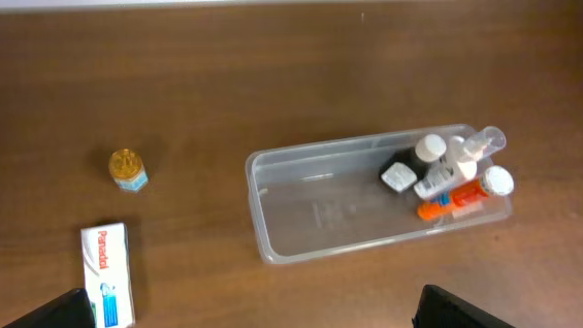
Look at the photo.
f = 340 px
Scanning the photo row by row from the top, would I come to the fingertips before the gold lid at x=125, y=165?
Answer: No.
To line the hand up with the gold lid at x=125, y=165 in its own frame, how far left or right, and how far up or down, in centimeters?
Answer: To line the gripper up with the gold lid at x=125, y=165 in its own frame, it should move 16.6 cm to the left and 8.9 cm down.
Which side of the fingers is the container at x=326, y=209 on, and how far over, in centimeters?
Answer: About 9.9 cm to the right.
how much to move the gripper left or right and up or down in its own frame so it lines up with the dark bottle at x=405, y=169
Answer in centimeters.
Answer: It's 19.9 cm to the right and 10.6 cm down.
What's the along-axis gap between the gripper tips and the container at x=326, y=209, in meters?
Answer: Around 0.351 m forward.
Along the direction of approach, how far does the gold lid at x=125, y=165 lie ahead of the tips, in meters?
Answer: 0.316 m forward.
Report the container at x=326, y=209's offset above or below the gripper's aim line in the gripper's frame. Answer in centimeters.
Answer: The TCP, moving up or down in the gripper's frame to center on the container at x=326, y=209, needs to go 17.2 cm down.
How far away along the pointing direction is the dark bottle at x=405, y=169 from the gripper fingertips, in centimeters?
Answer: Around 34.6 cm forward.
